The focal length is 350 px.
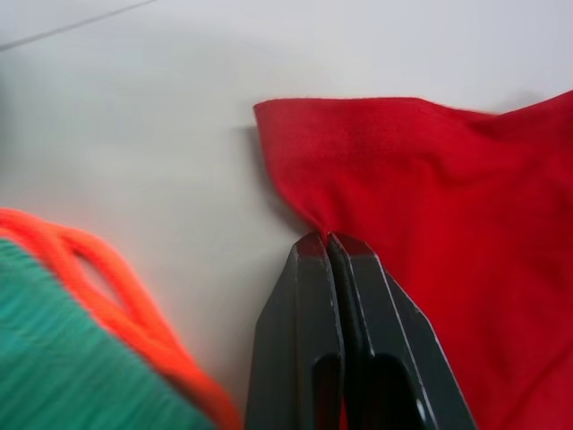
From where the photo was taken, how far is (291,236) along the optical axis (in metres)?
0.10

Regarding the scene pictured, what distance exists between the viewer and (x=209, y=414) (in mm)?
72

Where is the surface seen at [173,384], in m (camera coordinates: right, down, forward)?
(-0.024, 0.035, 0.072)

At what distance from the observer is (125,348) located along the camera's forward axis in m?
0.07

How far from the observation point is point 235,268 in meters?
0.10

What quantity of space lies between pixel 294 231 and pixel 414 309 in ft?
0.15

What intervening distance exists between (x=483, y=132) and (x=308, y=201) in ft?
0.23

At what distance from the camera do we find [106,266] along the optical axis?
8.2 centimetres

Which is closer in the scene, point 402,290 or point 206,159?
point 402,290

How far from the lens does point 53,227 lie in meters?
0.08

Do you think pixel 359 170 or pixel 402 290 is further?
pixel 359 170

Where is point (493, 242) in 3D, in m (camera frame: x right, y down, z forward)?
(0.066, 0.009, 0.111)

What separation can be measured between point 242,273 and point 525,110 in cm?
11.3

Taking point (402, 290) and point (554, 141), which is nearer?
point (402, 290)

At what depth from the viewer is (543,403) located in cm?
8.5

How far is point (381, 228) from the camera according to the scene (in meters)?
0.10

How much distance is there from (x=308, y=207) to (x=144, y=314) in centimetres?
5.0

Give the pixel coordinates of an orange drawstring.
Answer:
(108, 305)
